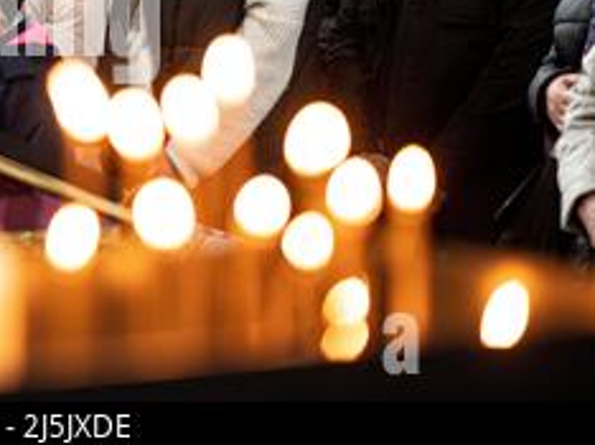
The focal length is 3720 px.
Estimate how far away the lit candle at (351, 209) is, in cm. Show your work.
Edge pixels: (355, 155), (355, 275)
Physical size ≈ 16.5 cm
Size in pixels = 275 - 155 = 120 px
Distance = focal length · physical size / size in pixels = 3720 · 16.5 / 120 = 511.5 cm
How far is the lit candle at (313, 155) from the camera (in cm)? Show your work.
Edge pixels: (343, 112), (297, 206)
Physical size ≈ 14.9 cm
Size in pixels = √((343 - 297)² + (206 - 112)²) = 105 px
Distance = focal length · physical size / size in pixels = 3720 · 14.9 / 105 = 527.9 cm
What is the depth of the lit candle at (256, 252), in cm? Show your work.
Edge pixels: (261, 174), (261, 344)
Physical size ≈ 23.2 cm
Size in pixels = 344 - 174 = 170 px
Distance = focal length · physical size / size in pixels = 3720 · 23.2 / 170 = 507.7 cm
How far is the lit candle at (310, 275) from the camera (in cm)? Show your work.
Edge pixels: (310, 210), (310, 356)
Physical size ≈ 19.7 cm
Size in pixels = 356 - 210 = 146 px
Distance = focal length · physical size / size in pixels = 3720 · 19.7 / 146 = 501.9 cm
